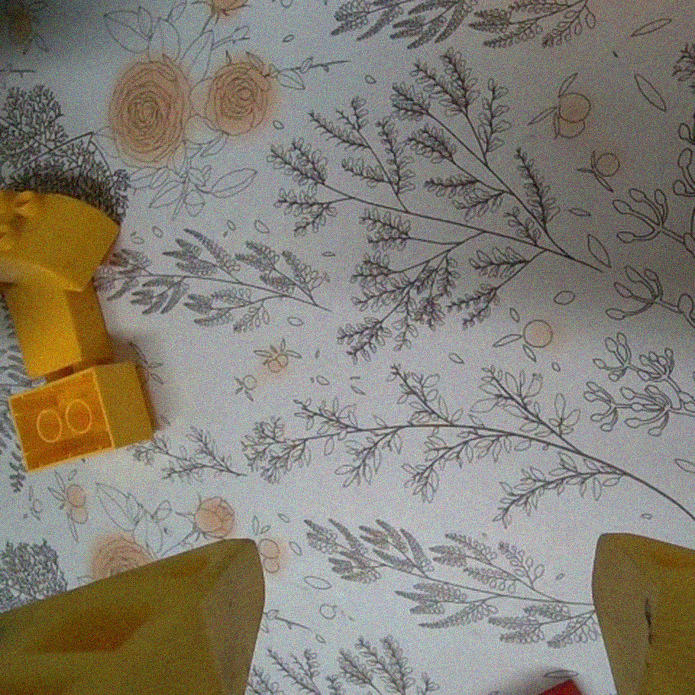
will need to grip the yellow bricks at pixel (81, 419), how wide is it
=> 31 mm.
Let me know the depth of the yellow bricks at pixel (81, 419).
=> 215 mm.
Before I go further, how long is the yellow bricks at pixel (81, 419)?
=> 53 mm.
